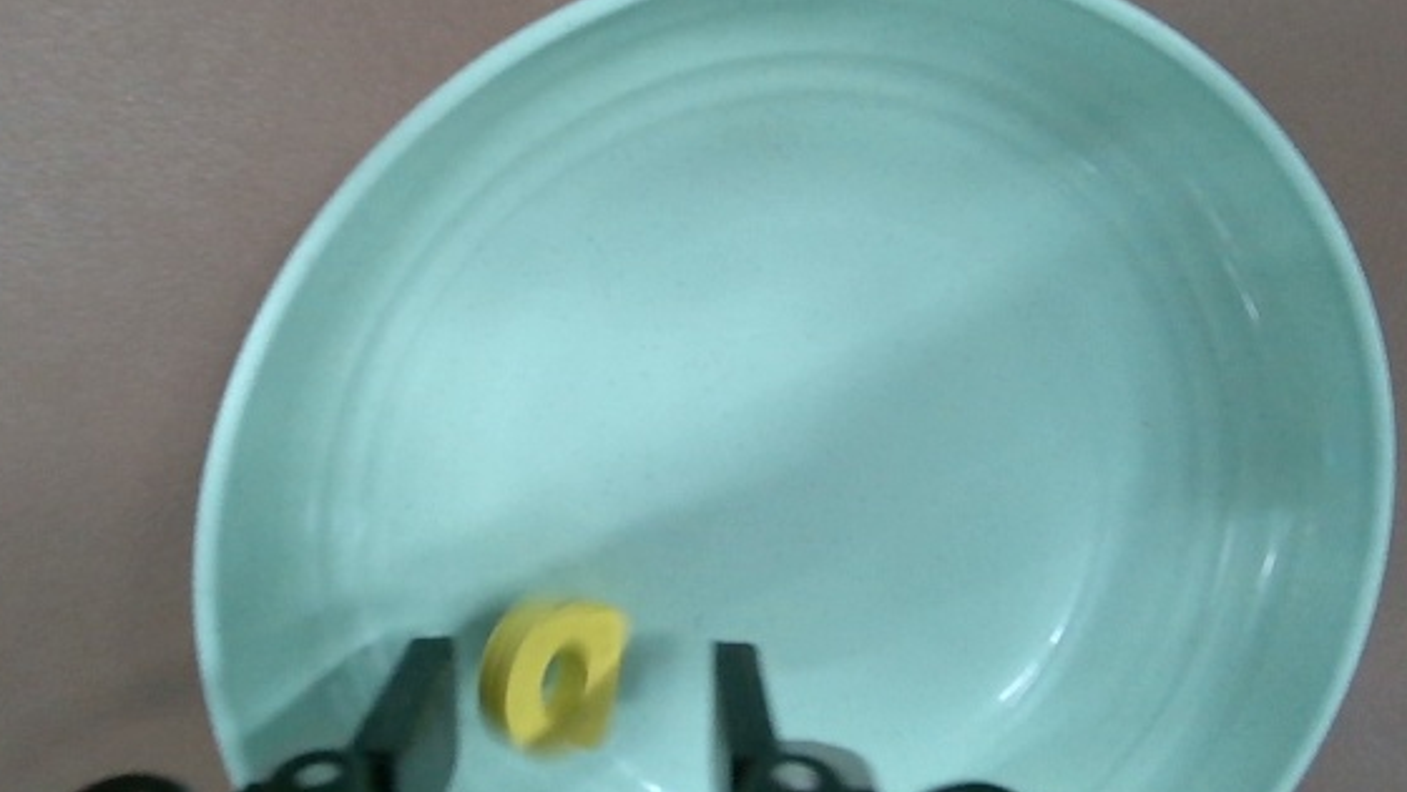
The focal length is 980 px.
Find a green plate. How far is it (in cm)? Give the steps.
Position in the image: (847, 343)
Opposite edges: (207, 468), (1391, 410)
Size in pixels = sqrt((1391 - 207)^2 + (468 - 410)^2) = 1185 px
True size: about 19.0 cm
Distance = focal length * true size / size in pixels = 980 * 19.0 / 1185 = 15.7 cm
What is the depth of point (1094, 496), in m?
0.18
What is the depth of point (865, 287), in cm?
16.8
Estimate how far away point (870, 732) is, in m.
0.19
